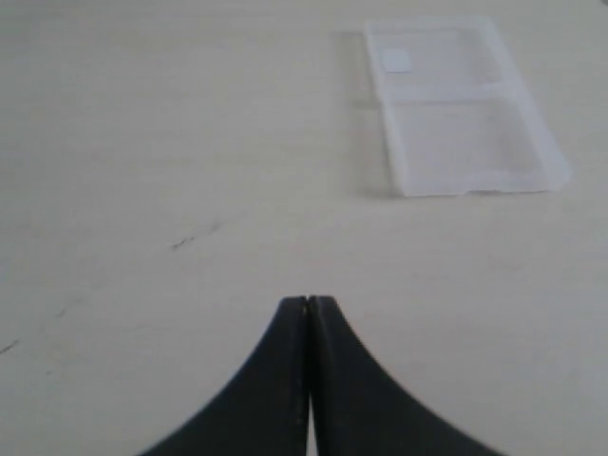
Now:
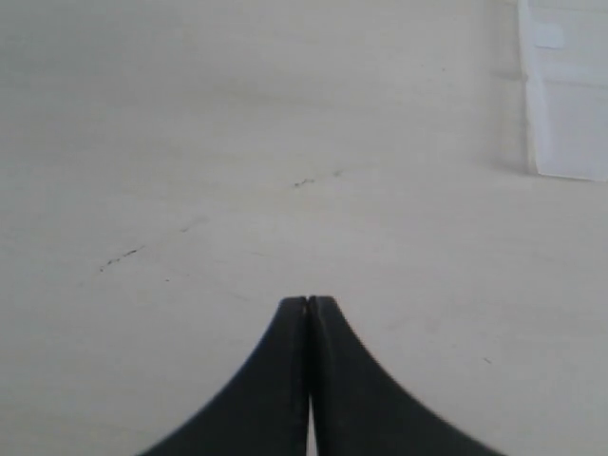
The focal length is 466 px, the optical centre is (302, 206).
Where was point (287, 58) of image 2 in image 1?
[153, 116]
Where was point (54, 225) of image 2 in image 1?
out of view
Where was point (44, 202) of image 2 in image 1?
out of view
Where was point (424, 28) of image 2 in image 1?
[285, 68]
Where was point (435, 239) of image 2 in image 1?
[315, 278]
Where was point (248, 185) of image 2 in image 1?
[123, 256]
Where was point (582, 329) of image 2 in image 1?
[456, 340]
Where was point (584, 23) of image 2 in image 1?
[429, 45]
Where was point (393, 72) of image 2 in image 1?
[260, 116]
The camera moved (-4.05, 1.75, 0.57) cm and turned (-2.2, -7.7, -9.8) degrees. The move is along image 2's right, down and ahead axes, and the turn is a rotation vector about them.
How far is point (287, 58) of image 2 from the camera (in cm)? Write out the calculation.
Match in image 1: (153, 116)
Lens distortion: small
Corrected for the turn = (153, 116) rotated by (2.2, 7.7, 9.8) degrees = (237, 82)
Parallax in x = 237 - 287 = -50 px
Pixels from centre = 237 - 302 = -65 px
Depth = (focal length * move right - pixels from centre * move ahead) / parallax = (466 * (-4.05) - (-65) * 0.57) / (-50) = (-1887.3 - (-37.05)) / (-50) = -1850.25 / (-50) = 37.0 cm
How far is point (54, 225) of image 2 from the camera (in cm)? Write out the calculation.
Match in image 1: out of view, so can't triangulate
Depth ~ 29.4 cm
